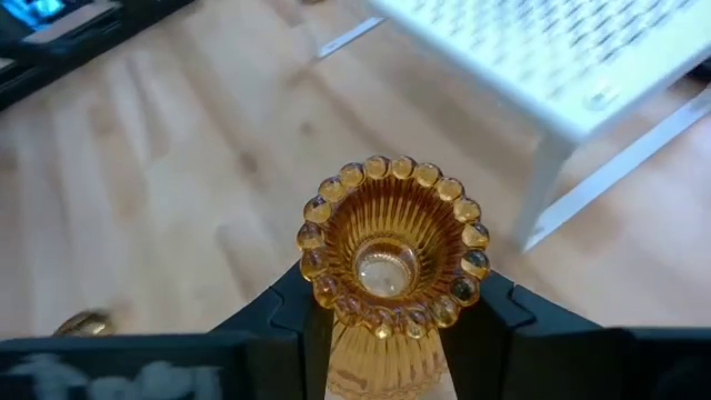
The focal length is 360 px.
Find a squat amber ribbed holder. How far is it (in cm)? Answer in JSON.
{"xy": [393, 235], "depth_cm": 9.1}
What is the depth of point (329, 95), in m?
0.39
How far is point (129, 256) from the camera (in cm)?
33.5
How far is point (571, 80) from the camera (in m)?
0.15
